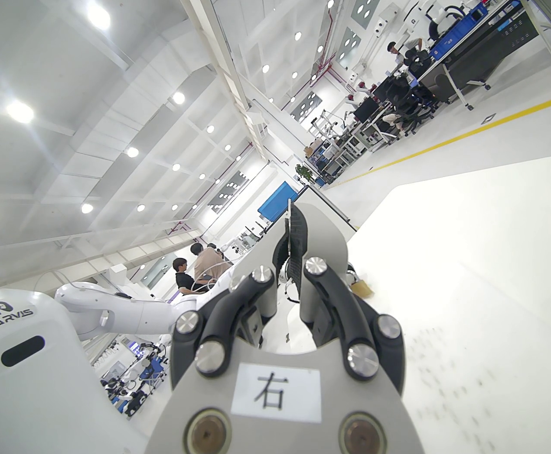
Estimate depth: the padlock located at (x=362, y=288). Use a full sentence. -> The distance from the camera to the padlock located at (x=362, y=288) is 45.1 centimeters.
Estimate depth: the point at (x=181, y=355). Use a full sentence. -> The distance from the camera to the point at (x=181, y=355) is 6.6 centimeters.
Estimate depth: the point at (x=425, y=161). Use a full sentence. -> The distance from the camera to the point at (x=425, y=161) is 247.4 centimeters.
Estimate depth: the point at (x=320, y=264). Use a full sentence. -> The distance from the camera to the point at (x=320, y=264) is 8.7 centimeters.
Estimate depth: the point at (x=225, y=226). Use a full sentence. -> The distance from the camera to the point at (x=225, y=226) is 648.6 centimeters.
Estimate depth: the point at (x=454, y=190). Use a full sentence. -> The distance from the camera to the point at (x=454, y=190) is 42.2 centimeters.
